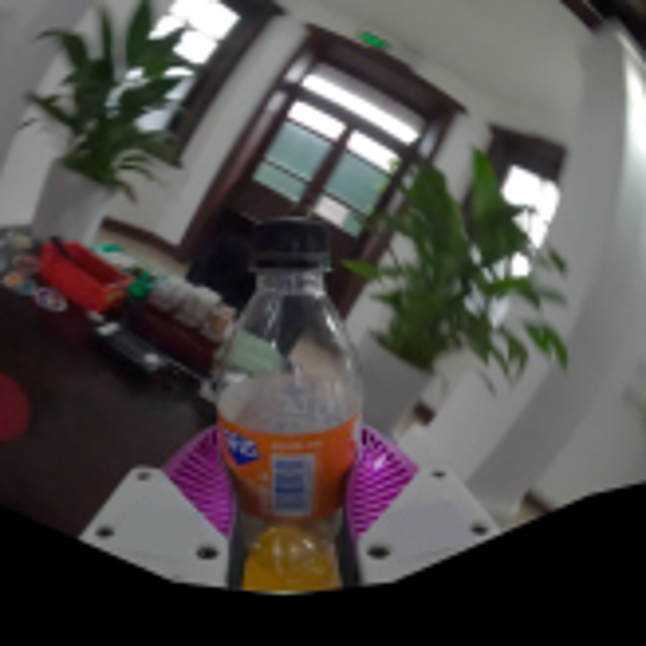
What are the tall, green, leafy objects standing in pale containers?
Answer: Potted plants.
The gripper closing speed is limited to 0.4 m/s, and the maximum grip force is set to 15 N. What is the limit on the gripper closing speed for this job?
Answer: The gripper closing speed is limited to 0.4 m/s.
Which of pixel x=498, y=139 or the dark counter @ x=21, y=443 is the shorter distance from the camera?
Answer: The dark counter @ x=21, y=443.
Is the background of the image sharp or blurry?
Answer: The background of the image is blurry.
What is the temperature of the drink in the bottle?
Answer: The temperature of the drink cannot be determined from the photo.
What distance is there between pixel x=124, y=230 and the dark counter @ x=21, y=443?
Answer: About 347 cm.
